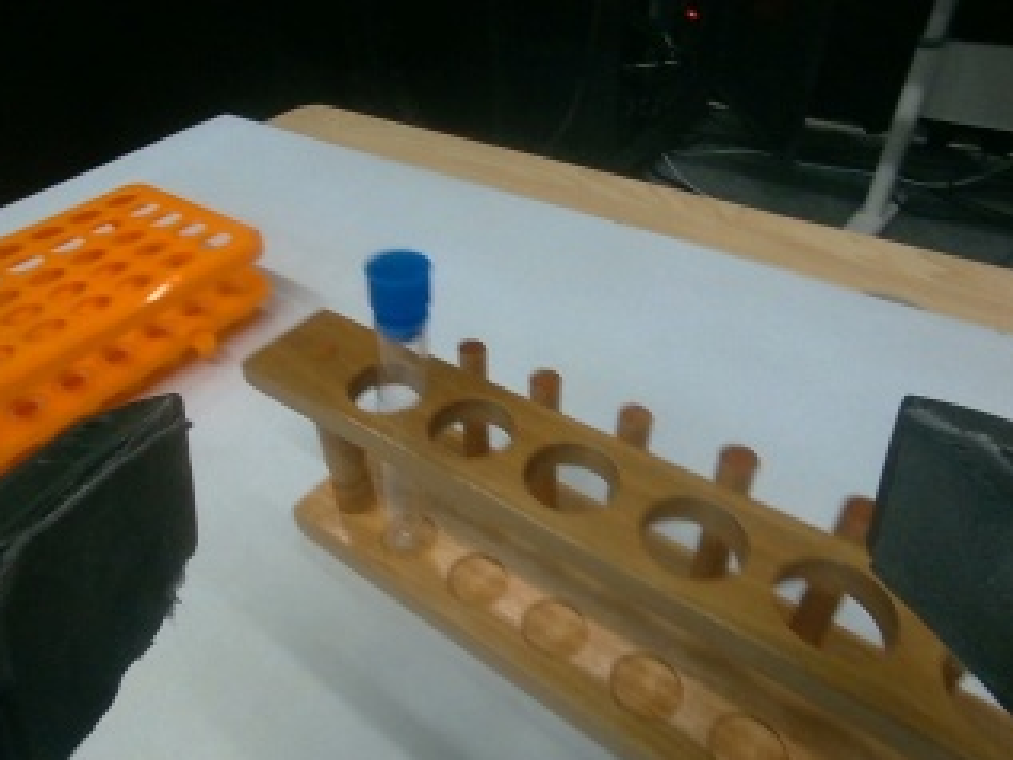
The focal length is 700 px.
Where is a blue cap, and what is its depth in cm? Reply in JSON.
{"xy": [401, 266], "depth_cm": 16.9}
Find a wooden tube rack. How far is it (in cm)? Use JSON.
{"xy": [621, 643], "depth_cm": 20.7}
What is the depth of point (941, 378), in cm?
30.3
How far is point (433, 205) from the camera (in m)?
0.461
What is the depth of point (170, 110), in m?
1.266
